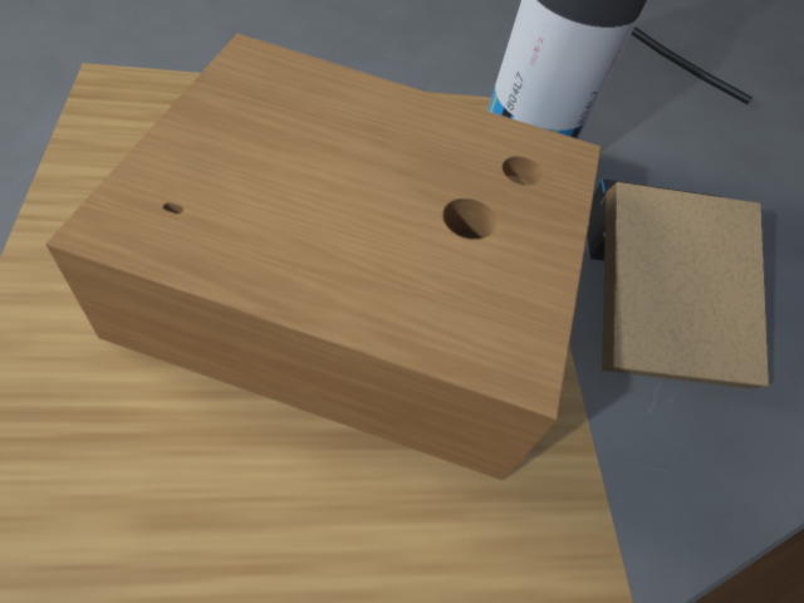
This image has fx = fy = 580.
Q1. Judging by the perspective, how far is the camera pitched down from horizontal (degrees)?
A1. 55°.

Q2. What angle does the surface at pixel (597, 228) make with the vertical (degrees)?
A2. 0°.

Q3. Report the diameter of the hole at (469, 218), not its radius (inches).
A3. 0.9in.

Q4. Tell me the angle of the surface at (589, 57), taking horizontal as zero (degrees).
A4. 90°.

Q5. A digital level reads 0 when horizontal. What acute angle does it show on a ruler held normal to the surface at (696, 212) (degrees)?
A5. 69°.

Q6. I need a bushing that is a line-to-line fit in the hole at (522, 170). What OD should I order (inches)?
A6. 0.8in.

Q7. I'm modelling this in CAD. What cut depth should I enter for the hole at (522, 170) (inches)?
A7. 0.5in.

